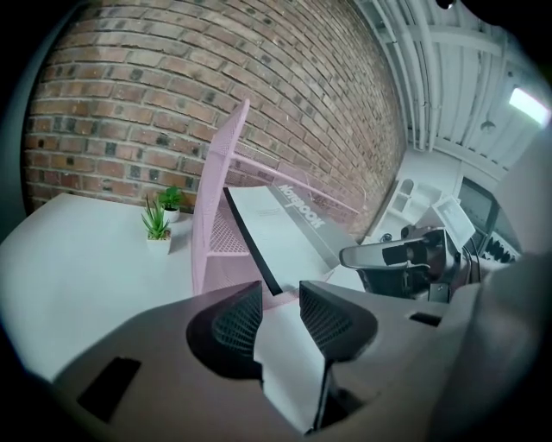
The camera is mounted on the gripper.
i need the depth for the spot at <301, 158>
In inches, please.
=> 23.1 in from the camera.
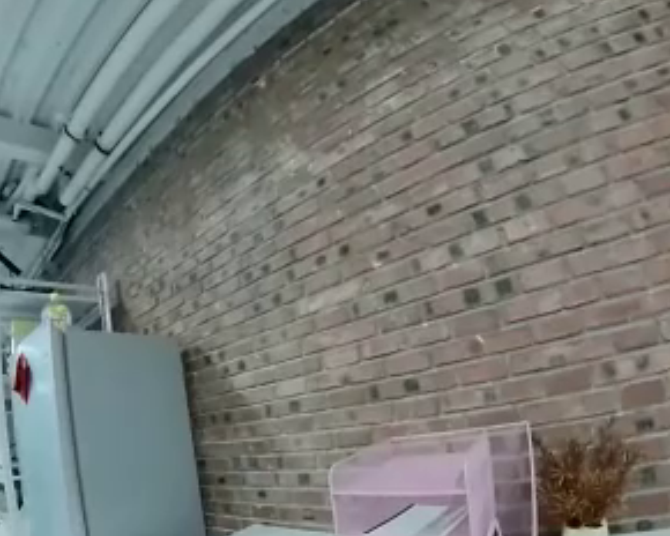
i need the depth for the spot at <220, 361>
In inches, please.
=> 47.0 in from the camera.
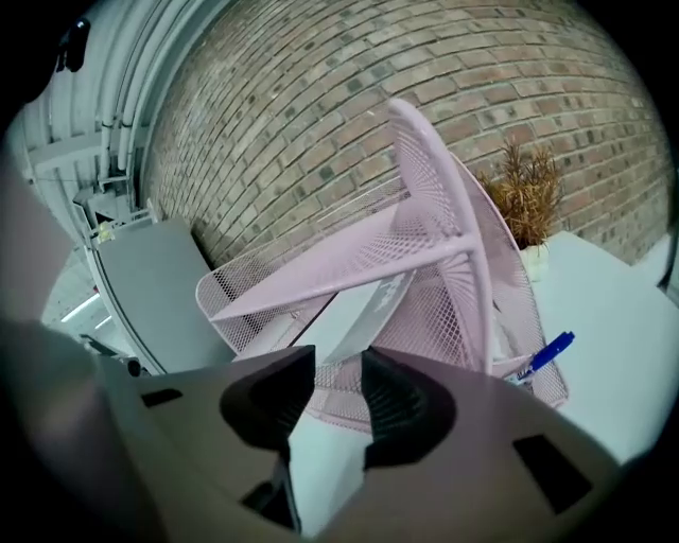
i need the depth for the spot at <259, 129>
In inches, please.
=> 16.0 in from the camera.
